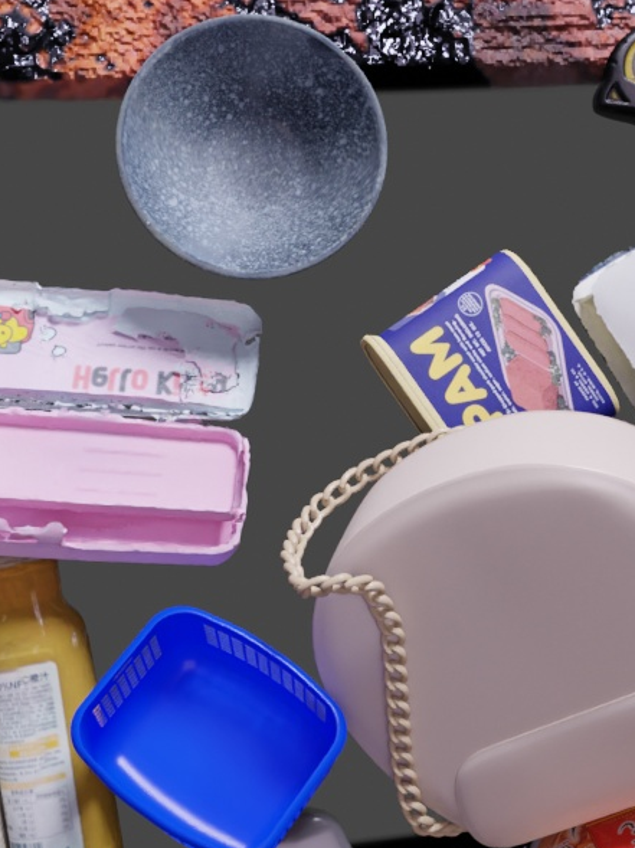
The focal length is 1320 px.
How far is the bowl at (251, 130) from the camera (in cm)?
69.9
